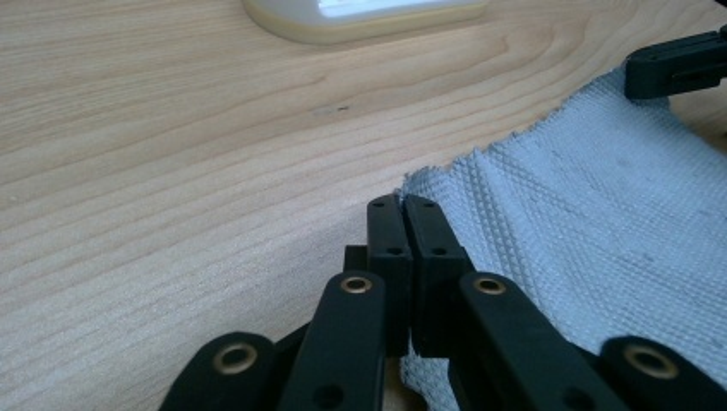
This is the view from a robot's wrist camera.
> What distance is there between the surface at (264, 202) and the surface at (131, 47) (cm)? Reply in plain English.
That's roughly 9.8 cm.
> Find the depth of the surface at (643, 285). (in cm) Reply in plain English.
Approximately 13.8 cm.
> Camera-to-surface at (264, 202) range (cm)? Reply in plain English.
About 13.0 cm from the camera.
> What is the distance between the camera and the surface at (131, 47) (cm)? Reply in plain English.
The camera is 15.8 cm from the surface at (131, 47).
> camera to the surface at (146, 129) distance pls
(in cm) Reply in plain English.
Roughly 13.6 cm.
> How far is the surface at (592, 281) from me, looking through this camera (cm)? Reply in plain English.
About 13.2 cm.
> Quick one: depth of the surface at (114, 91) (cm)? Reply in plain English.
14.3 cm from the camera.
